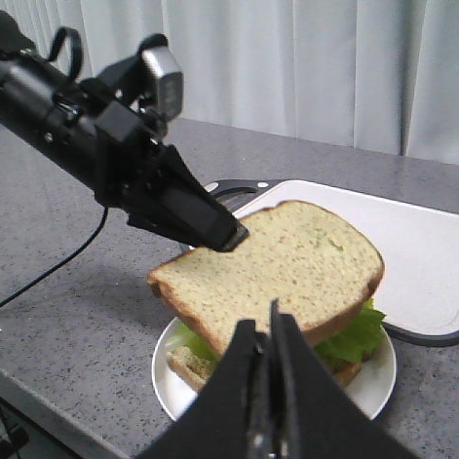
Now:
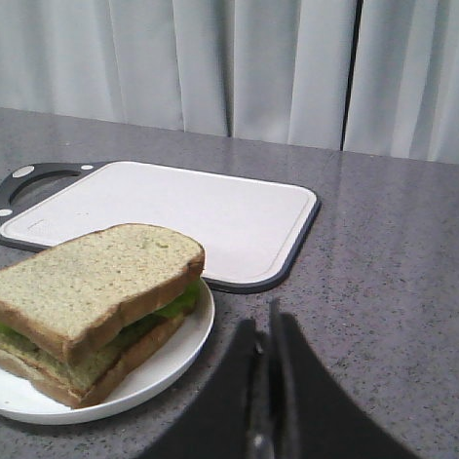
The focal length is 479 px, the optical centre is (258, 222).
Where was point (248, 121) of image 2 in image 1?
[424, 139]
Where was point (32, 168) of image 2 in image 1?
[216, 184]
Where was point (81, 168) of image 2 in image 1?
[257, 185]
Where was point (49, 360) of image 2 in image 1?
hidden
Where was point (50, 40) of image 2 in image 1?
[234, 58]
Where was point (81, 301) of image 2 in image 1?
hidden
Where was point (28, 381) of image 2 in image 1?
hidden
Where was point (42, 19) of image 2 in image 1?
[229, 39]
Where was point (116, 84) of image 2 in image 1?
[291, 99]
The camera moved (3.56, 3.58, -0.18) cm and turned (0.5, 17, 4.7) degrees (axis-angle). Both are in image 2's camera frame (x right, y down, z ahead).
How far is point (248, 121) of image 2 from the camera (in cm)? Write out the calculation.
In image 1: (424, 139)
Lens distortion: small
Corrected for the turn = (424, 139) rotated by (-0.5, -17, -4.7) degrees = (269, 141)
Parallax in x = 269 - 248 = 21 px
Pixels from centre = 269 - 258 = 11 px
Depth = (focal length × move right - pixels from centre × move ahead) / parallax = (479 × 3.56 - 11 × (-0.18)) / 21 = (1705.24 - (-1.98)) / 21 = 1707.22 / 21 = 81.3 cm
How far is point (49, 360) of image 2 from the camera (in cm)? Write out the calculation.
In image 1: hidden, so can't triangulate
Estimated depth ≈ 31.7 cm
